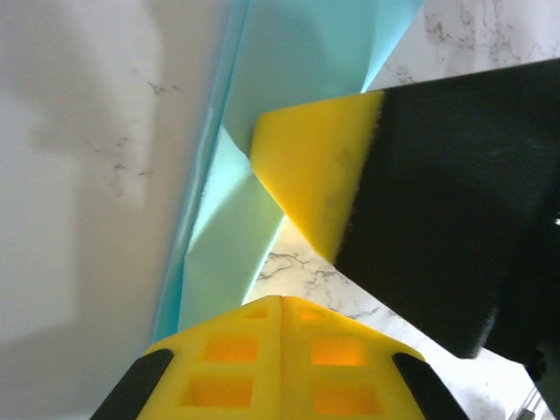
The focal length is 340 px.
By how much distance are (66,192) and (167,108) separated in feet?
0.09

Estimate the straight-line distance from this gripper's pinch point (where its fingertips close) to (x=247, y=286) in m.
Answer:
0.01

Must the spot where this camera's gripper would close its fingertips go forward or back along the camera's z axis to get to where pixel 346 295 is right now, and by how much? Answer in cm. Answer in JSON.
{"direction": "forward", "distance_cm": 3.9}

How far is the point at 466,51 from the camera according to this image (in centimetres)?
16.5

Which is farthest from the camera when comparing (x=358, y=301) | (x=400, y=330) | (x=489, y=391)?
(x=489, y=391)

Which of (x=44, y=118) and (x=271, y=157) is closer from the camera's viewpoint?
(x=44, y=118)

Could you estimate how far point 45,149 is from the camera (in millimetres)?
64

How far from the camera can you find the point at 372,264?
67 mm

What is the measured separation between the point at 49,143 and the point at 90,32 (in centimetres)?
2.3

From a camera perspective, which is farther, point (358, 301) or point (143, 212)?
point (358, 301)

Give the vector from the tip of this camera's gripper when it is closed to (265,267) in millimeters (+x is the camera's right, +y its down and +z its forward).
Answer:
(-5, -12, 9)

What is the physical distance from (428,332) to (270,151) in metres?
0.05

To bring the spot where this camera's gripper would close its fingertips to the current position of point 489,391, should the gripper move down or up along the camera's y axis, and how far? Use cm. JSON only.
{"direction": "down", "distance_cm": 12.9}

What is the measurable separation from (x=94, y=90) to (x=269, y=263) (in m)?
0.07

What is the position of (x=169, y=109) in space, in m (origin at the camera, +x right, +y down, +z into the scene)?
(-0.025, -0.023, 0.078)

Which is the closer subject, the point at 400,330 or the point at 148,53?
the point at 148,53

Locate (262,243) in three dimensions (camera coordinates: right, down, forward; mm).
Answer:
(-5, 10, 102)

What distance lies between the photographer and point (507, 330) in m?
0.07

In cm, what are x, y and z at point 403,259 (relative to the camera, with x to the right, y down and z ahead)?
(2.3, 1.0, 6.4)

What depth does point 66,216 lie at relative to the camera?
6.8 cm

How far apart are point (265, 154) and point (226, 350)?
0.152 ft

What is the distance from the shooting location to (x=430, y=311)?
6.5 cm

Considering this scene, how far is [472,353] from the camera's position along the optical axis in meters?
0.07

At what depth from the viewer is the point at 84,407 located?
0.08 m

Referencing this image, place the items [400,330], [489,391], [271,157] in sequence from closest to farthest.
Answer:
[271,157] → [400,330] → [489,391]

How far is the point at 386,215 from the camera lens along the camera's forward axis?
0.06 meters

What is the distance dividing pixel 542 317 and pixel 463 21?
14.5 centimetres
